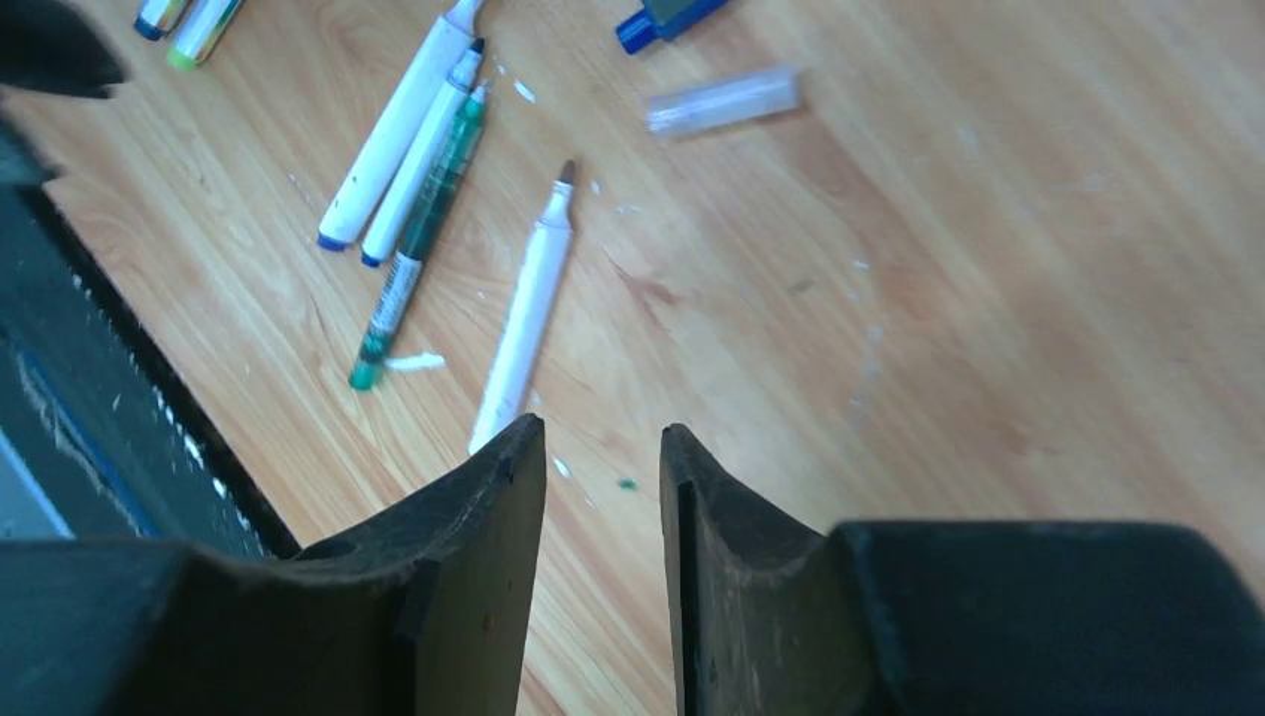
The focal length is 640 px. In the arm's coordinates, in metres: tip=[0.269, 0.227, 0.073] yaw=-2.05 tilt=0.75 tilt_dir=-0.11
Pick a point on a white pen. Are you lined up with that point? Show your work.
White pen: pixel (551, 237)
Going straight down, the gripper lands at: (670, 376)
Offset right in the image ≈ -0.036 m
Offset up in the image ≈ 0.043 m
Image right, in the arm's axes = (cos(yaw), sin(yaw)) = (cos(-2.05), sin(-2.05)) = (-0.461, -0.887)
Image up, in the arm's axes = (-sin(yaw), cos(yaw)) = (0.887, -0.461)
Move = offset right · image right + offset up · image up = -0.036 · (-0.461, -0.887) + 0.043 · (0.887, -0.461) = (0.055, 0.012) m
Target = tip + move = (0.269, 0.227) + (0.055, 0.012) = (0.324, 0.239) m
Length of the move = √(0.055² + 0.012²) = 0.056 m
Lined up (within 0.02 m)? 0.056 ≥ 0.02, so no
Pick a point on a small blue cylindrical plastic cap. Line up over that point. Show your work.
Small blue cylindrical plastic cap: pixel (634, 30)
Going straight down, the gripper lands at: (670, 376)
Offset right in the image ≈ -0.007 m
Offset up in the image ≈ 0.100 m
Image right, in the arm's axes = (cos(yaw), sin(yaw)) = (cos(-2.05), sin(-2.05)) = (-0.461, -0.887)
Image up, in the arm's axes = (-sin(yaw), cos(yaw)) = (0.887, -0.461)
Move = offset right · image right + offset up · image up = -0.007 · (-0.461, -0.887) + 0.100 · (0.887, -0.461) = (0.092, -0.040) m
Target = tip + move = (0.269, 0.227) + (0.092, -0.040) = (0.361, 0.187) m
Length of the move = √(0.092² + (-0.040)²) = 0.100 m
Lined up to begin with (within 0.02 m)? 0.100 ≥ 0.02, so no
